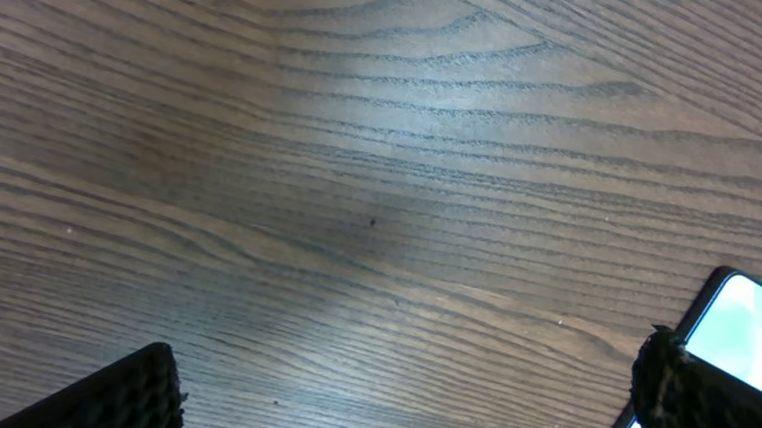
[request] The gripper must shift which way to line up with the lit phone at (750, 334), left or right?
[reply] right
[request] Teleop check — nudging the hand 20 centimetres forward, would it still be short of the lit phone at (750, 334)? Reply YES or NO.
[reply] NO
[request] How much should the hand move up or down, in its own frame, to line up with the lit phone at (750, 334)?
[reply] 9.7 centimetres down
